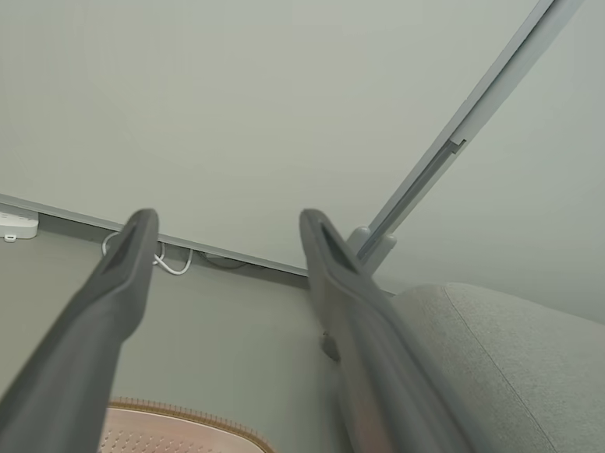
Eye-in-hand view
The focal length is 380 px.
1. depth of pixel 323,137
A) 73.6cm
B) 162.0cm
A)
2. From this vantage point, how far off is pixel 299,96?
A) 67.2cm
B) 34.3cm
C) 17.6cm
A)
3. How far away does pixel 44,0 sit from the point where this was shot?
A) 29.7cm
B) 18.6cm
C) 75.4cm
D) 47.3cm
D)
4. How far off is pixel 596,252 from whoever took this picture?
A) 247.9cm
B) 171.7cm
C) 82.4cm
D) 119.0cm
D)
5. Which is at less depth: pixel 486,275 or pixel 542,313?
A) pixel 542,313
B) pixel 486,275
A)
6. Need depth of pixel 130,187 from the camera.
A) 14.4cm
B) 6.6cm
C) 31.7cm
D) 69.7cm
D)
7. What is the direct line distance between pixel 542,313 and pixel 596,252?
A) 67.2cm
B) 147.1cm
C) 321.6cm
A)
